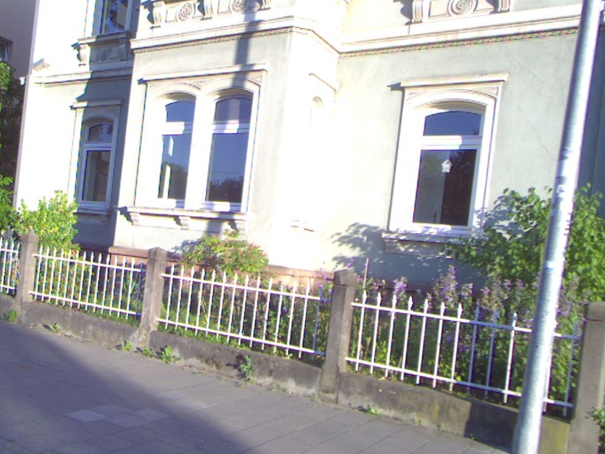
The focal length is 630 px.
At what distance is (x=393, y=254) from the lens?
412 inches

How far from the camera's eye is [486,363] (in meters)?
6.78

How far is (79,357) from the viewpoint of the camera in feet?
24.0

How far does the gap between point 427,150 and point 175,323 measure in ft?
16.6

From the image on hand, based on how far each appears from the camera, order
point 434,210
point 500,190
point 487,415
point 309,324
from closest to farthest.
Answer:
point 487,415
point 309,324
point 500,190
point 434,210

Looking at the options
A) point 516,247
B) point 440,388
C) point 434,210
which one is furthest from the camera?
point 434,210

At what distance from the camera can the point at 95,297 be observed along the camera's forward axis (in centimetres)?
1019

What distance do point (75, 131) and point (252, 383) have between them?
9.40 m

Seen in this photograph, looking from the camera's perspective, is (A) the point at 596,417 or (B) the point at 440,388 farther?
(B) the point at 440,388

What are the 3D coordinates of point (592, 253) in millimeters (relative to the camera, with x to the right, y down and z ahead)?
(3430, 329, 8338)

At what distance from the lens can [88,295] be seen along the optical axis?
33.7 ft

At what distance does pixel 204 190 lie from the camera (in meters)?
11.0

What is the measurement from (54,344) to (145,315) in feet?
4.33

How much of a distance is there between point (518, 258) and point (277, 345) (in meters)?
3.44

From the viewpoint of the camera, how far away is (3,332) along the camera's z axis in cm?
829

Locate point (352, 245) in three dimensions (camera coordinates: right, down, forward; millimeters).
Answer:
(786, 303, 10842)

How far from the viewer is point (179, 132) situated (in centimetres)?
1133

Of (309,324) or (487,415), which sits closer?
(487,415)

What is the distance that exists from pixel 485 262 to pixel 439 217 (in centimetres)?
267

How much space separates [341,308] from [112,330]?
3.28m

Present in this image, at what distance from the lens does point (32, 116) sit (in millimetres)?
14832

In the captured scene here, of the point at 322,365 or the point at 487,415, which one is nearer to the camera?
the point at 487,415

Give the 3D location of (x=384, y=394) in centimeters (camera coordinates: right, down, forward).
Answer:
(79, 159, 638)
